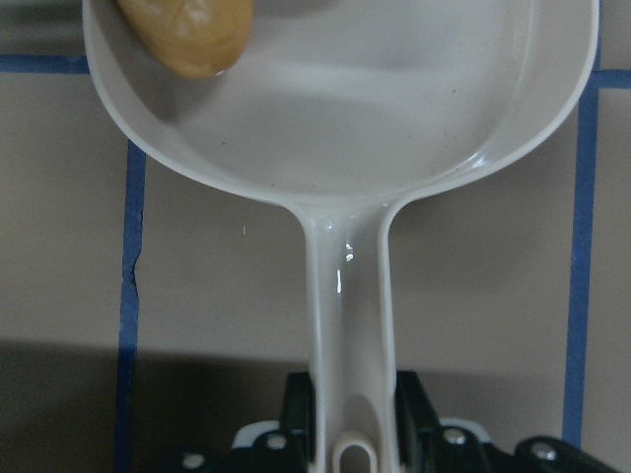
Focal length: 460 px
[INFO] the spot at pixel column 390, row 347 depth (from camera): 6 inches
[INFO] measured depth of the spot at pixel column 536, row 270: 9 inches
[INFO] the spot at pixel column 346, row 334 depth (from camera): 6 inches
[INFO] the spot at pixel column 268, row 208 to the spot at pixel column 536, row 270 straight line: 6 inches
